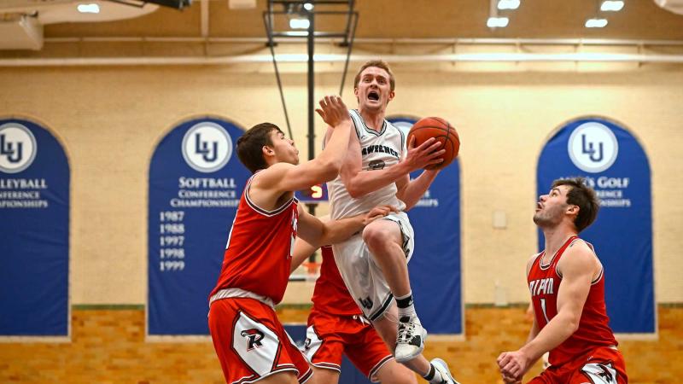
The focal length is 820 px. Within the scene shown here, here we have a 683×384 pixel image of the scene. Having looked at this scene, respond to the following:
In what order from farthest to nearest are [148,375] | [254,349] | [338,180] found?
[148,375] > [338,180] > [254,349]

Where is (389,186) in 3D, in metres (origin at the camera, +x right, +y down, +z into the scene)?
(0.34, -0.04, 5.88)

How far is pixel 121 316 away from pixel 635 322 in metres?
8.53

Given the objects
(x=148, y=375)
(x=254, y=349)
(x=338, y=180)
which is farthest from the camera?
(x=148, y=375)

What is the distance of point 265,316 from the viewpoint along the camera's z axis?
5.07m

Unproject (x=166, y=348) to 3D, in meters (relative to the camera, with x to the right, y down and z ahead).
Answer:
(-2.88, 2.57, 13.51)

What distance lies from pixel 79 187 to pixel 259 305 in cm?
966

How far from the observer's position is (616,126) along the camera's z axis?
46.3 feet

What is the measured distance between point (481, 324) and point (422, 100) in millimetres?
3886

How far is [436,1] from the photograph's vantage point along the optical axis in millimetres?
14211

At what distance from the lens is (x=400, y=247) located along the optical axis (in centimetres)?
553

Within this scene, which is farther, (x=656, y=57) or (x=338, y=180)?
(x=656, y=57)

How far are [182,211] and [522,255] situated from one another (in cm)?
574

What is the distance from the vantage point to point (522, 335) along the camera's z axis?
1351 cm

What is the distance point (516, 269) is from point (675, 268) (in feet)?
8.87

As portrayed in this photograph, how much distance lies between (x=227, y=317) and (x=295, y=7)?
6.92m

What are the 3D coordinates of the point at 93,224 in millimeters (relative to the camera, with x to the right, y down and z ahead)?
(-4166, 552, 13844)

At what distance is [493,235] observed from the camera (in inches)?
543

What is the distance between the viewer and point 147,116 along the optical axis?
14.0m

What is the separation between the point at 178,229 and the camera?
13.8 m

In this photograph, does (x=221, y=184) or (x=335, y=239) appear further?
(x=221, y=184)

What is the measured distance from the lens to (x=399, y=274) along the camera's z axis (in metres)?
5.44

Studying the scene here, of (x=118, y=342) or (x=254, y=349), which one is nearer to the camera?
(x=254, y=349)
